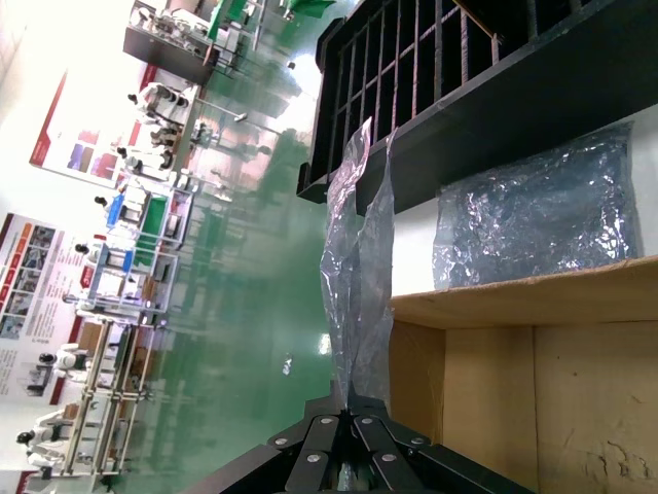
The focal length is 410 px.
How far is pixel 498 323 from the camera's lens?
43.3cm

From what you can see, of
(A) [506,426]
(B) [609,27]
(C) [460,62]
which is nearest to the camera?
(B) [609,27]

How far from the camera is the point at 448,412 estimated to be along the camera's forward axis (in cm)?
48.8

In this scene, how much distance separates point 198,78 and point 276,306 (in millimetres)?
5592

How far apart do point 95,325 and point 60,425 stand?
1495mm

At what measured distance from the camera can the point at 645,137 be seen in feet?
1.224

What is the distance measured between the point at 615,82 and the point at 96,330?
7.224m

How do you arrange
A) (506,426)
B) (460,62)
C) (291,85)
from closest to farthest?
1. (506,426)
2. (460,62)
3. (291,85)

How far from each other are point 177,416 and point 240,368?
177.0cm

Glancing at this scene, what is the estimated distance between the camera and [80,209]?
6.887 m

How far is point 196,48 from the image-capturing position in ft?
21.519

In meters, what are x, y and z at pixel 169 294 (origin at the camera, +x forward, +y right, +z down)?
(6.648, -2.597, 0.822)

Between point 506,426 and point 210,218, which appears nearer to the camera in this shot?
point 506,426

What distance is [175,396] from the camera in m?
4.796

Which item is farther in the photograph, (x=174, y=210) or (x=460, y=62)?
(x=174, y=210)

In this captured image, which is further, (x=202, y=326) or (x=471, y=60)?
(x=202, y=326)

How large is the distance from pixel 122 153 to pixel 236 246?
3.593 m

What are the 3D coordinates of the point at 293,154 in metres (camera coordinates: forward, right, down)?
(3.549, -0.288, -0.791)

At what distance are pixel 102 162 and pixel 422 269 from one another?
306.95 inches

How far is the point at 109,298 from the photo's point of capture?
615.2 centimetres

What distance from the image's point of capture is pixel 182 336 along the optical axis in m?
5.297

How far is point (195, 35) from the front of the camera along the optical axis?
6.046 meters

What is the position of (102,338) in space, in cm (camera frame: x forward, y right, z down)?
(602.3, -337.2, 139.9)
